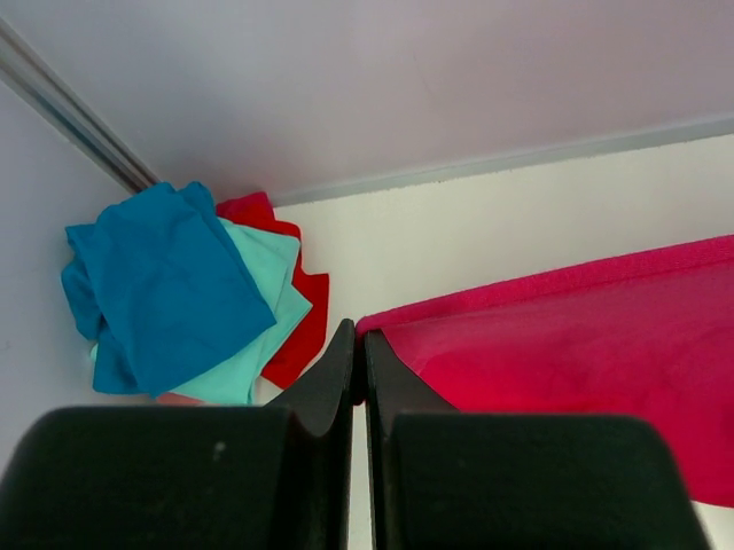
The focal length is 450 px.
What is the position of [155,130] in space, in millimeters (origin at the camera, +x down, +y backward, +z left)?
(-175, -531, 253)

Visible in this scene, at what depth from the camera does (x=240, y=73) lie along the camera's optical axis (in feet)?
1.54

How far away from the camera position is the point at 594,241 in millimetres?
555

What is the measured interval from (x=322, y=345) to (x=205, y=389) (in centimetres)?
14.5

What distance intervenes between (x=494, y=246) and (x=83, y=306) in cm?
47.5

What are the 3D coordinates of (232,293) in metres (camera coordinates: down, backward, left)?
(0.017, -0.467, 0.141)

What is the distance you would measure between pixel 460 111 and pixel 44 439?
57.4 centimetres

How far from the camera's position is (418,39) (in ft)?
1.48

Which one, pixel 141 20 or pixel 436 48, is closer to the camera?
pixel 141 20

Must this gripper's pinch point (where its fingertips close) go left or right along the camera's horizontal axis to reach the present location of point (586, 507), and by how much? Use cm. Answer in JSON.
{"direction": "right", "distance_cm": 1.8}

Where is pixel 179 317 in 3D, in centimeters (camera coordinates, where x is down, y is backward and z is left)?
(4.1, -45.7, 19.2)

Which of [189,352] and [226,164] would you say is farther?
[226,164]

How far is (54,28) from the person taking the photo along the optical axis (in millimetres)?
405

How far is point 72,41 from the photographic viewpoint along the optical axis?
418 millimetres

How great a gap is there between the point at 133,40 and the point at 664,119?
64.1 centimetres

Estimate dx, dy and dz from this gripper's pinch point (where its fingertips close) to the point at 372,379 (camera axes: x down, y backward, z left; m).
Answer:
(0.004, 0.054, -0.004)

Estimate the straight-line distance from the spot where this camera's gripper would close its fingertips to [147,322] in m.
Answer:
0.37

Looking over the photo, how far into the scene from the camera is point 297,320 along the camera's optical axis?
521 millimetres

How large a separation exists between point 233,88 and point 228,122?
0.174ft

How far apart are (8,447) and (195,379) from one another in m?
0.16

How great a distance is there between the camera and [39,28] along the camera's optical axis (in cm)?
40.4

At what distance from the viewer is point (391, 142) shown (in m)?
0.59

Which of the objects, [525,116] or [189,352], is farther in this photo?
[525,116]

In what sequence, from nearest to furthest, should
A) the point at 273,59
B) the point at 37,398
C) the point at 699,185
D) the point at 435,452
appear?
the point at 435,452, the point at 37,398, the point at 273,59, the point at 699,185

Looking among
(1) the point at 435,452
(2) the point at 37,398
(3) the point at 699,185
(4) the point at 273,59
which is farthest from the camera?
(3) the point at 699,185

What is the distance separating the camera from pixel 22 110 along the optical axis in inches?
16.95

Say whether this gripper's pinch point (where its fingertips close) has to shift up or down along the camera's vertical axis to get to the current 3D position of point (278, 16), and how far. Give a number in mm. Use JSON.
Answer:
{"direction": "up", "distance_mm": 261}
